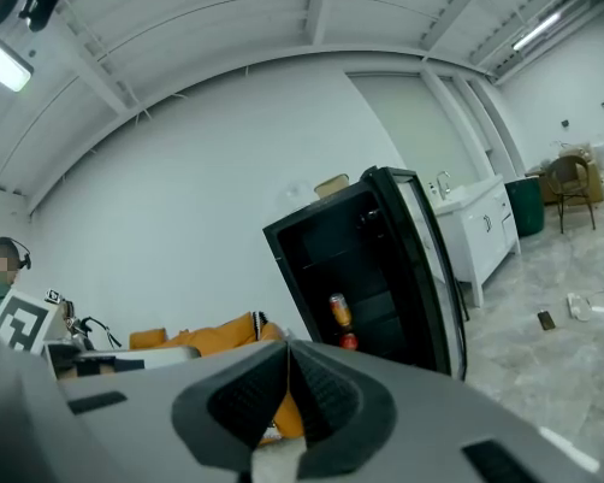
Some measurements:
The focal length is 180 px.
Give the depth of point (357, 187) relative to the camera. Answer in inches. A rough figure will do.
20

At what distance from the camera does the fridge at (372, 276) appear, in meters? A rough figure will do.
0.78

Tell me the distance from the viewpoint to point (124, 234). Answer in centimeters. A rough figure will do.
113

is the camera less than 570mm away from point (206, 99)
No.

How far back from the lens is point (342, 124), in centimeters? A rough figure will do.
144

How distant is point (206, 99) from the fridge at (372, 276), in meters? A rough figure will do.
1.98

